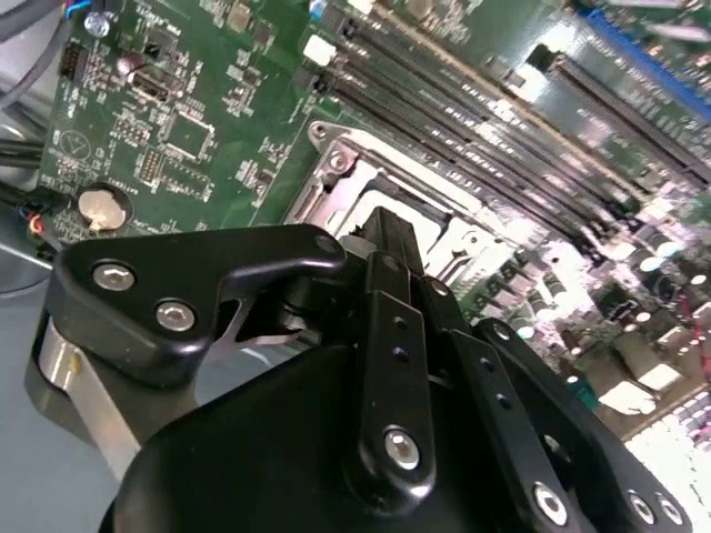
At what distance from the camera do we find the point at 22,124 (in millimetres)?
190

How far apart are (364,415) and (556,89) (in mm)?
155

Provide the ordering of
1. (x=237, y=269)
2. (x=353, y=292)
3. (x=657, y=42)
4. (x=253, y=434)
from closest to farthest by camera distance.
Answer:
1. (x=253, y=434)
2. (x=237, y=269)
3. (x=353, y=292)
4. (x=657, y=42)

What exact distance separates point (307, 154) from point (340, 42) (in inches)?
1.86

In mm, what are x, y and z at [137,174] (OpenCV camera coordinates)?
(-94, -39, 189)

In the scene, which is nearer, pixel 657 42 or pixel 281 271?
pixel 281 271

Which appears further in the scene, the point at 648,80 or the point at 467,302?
the point at 467,302

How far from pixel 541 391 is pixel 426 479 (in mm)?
51

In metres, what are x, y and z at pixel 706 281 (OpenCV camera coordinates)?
(0.169, 0.008, 0.209)

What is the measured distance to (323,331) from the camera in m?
0.112

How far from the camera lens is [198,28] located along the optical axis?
0.158 m

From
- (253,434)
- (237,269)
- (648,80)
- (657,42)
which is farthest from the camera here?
(648,80)

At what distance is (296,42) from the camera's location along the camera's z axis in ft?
0.526

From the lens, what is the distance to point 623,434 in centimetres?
22.8

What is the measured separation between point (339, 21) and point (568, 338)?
18.9cm

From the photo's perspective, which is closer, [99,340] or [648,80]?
[99,340]

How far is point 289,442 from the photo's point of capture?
64mm

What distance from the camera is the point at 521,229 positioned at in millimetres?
201

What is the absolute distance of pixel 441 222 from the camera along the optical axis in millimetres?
194

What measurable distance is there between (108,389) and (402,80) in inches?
5.59

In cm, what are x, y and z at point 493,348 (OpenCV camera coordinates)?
(3.2, 1.9, 10.1)

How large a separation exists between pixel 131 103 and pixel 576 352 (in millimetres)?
237

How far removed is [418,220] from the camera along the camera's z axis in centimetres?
19.1
